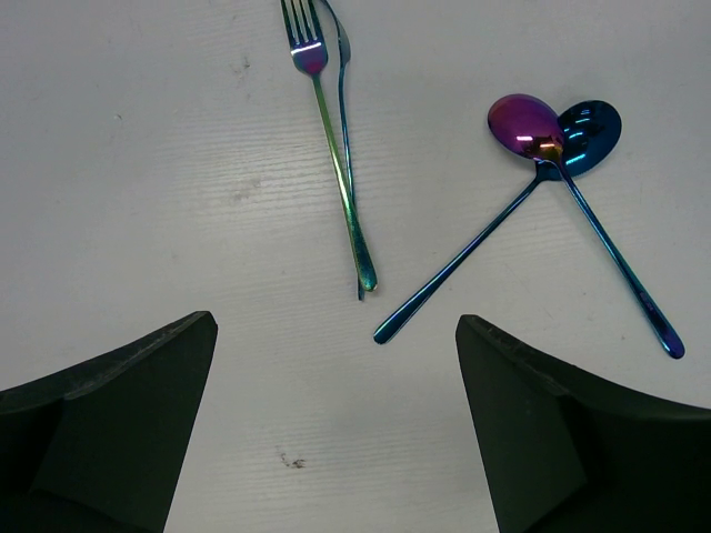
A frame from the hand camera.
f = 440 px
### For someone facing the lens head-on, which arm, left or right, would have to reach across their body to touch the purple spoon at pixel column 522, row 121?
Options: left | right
right

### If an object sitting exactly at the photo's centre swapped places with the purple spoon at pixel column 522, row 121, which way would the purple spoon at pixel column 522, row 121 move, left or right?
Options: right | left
left

